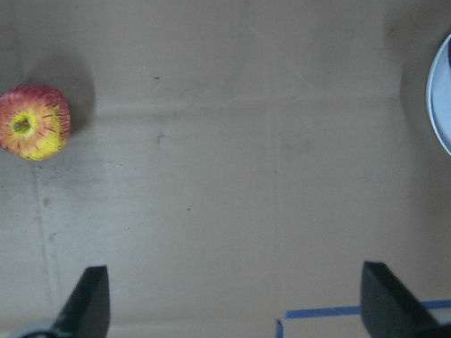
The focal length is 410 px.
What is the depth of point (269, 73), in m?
0.41
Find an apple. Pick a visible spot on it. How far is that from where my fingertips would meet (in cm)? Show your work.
Where the fingertips would meet: pixel (232, 275), depth ~ 16.0 cm
Apple: pixel (30, 118), depth ~ 36.0 cm
Ahead = object depth - fingertip depth = 36.0 - 16.0 = 20.0 cm
Right of the fingertips ~ -16.0 cm
Down from the fingertips ~ -6.5 cm
Straight-line distance = sqrt(ahead**2 + right**2 + down**2) = sqrt(20.0**2 + (-16.0)**2 + (-6.5)**2) = 26.4 cm
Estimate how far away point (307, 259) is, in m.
0.45
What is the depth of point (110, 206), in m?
0.43
